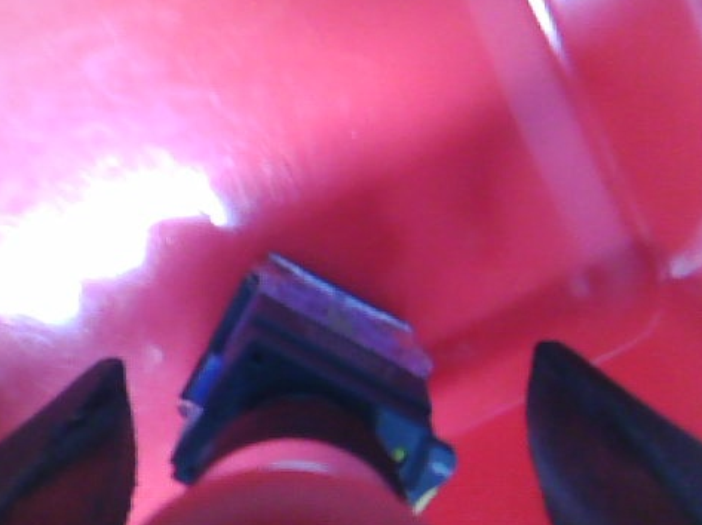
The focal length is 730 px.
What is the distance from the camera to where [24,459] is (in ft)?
0.28

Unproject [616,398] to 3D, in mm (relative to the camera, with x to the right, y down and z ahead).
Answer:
(34, 17, 96)

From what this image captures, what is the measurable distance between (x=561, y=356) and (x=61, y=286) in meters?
0.09

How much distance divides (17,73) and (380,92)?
0.07 m

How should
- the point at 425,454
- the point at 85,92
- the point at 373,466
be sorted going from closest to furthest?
the point at 373,466
the point at 425,454
the point at 85,92

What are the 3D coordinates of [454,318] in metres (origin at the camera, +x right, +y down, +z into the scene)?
(0.021, 0.011, 0.147)

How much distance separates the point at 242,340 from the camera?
110 mm

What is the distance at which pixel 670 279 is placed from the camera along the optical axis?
14.5cm

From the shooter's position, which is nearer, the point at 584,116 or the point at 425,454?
the point at 425,454

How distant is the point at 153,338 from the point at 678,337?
4.00 inches

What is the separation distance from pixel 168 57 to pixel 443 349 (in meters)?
0.08

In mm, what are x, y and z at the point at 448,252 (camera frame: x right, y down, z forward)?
(19, -2, 144)

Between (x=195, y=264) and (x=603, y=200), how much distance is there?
80 millimetres

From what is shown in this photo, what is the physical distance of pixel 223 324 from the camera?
0.13 metres

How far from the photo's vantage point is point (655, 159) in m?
0.13

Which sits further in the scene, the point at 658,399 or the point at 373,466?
the point at 658,399

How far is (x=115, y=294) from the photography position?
0.468 ft

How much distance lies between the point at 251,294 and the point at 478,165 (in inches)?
1.98

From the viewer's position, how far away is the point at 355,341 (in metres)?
0.12

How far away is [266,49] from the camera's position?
5.24 inches

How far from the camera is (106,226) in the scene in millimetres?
139

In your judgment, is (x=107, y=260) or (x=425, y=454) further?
(x=107, y=260)

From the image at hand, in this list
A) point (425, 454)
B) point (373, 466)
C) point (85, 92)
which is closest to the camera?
point (373, 466)
